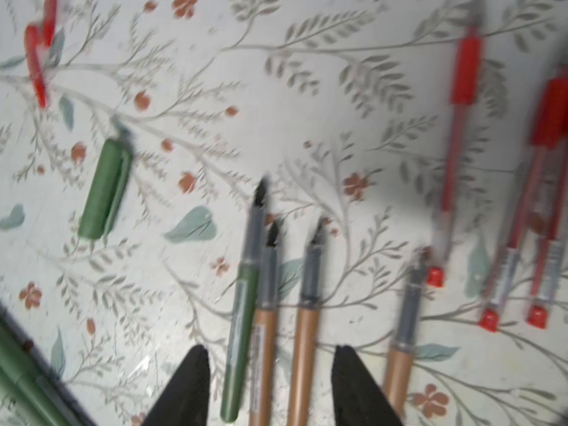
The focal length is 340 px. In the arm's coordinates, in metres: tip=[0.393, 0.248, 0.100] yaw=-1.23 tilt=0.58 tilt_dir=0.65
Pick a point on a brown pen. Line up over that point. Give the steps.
Brown pen: pixel (308, 308)
Going straight down, the gripper lands at: (308, 294)
Offset right in the picture ≈ 0.000 m
Offset up in the picture ≈ -0.006 m
Picture right, in the arm's axes = (cos(yaw), sin(yaw)) = (cos(-1.23), sin(-1.23)) = (0.334, -0.942)
Picture up, in the arm's axes = (-sin(yaw), cos(yaw)) = (0.942, 0.334)
Move = offset right × picture right + offset up × picture up = 0.000 × (0.334, -0.942) + (-0.006) × (0.942, 0.334) = (-0.006, -0.002) m
Target = tip + move = (0.393, 0.248) + (-0.006, -0.002) = (0.387, 0.246) m
Length of the move = √((-0.006)² + (-0.002)²) = 0.006 m
Lined up already (within 0.02 m)? 0.006 < 0.02, so yes
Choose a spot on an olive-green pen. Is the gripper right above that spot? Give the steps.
Olive-green pen: pixel (248, 269)
Going straight down, the gripper lands at: (308, 294)
Offset right in the picture ≈ -0.031 m
Offset up in the picture ≈ 0.011 m
Picture right, in the arm's axes = (cos(yaw), sin(yaw)) = (cos(-1.23), sin(-1.23)) = (0.334, -0.942)
Picture up, in the arm's axes = (-sin(yaw), cos(yaw)) = (0.942, 0.334)
Move = offset right × picture right + offset up × picture up = -0.031 × (0.334, -0.942) + 0.011 × (0.942, 0.334) = (0.000, 0.033) m
Target = tip + move = (0.393, 0.248) + (0.000, 0.033) = (0.393, 0.281) m
Length of the move = √(0.000² + 0.033²) = 0.033 m
Lined up (within 0.02 m)? 0.033 ≥ 0.02, so no
